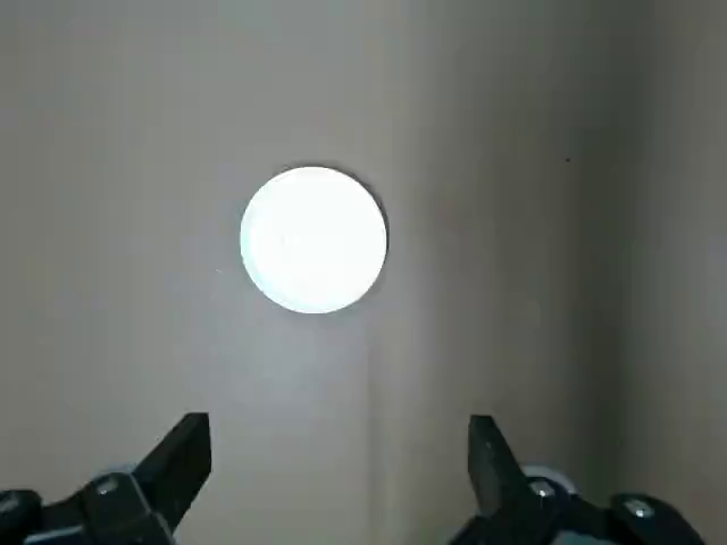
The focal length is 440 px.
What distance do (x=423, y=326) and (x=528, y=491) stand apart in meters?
0.495

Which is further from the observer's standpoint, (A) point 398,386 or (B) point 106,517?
(A) point 398,386

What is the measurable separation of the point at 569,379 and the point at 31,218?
0.748 m

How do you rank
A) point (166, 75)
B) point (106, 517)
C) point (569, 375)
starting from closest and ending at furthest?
point (106, 517) → point (166, 75) → point (569, 375)

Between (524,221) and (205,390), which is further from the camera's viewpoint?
(205,390)

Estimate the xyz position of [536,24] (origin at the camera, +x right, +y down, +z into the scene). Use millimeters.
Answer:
(209, -311, 534)

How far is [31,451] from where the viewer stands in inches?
24.34

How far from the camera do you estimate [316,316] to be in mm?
589

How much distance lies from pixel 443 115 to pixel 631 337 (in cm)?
38.6

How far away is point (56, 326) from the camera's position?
59.3cm

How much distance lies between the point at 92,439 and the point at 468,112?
0.677 meters

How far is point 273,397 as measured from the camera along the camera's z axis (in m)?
0.605

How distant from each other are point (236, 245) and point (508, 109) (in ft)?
1.269

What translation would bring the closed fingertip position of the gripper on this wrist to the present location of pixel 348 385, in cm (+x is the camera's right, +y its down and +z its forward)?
(-1.5, 9.5, 44.6)

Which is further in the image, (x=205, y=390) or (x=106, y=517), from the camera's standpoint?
(x=205, y=390)

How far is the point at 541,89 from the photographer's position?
1.786 feet

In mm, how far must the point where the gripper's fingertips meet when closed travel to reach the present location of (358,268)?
421

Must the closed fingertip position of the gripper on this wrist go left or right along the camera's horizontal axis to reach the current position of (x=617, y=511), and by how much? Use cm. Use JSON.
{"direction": "right", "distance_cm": 6.1}

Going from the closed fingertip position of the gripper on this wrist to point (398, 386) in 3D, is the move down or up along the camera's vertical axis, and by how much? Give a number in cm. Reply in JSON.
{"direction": "down", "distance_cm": 9.6}

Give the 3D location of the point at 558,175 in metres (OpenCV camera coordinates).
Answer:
(0.246, -0.132, 0.559)

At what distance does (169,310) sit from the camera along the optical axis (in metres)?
0.590

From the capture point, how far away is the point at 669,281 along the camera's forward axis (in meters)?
0.576

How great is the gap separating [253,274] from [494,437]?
1.598ft

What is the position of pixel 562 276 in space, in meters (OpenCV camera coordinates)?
(0.259, -0.003, 0.577)

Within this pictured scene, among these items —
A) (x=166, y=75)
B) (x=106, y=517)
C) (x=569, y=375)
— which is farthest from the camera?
(x=569, y=375)

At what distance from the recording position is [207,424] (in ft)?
0.493

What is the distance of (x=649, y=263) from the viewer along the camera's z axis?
1.880 ft
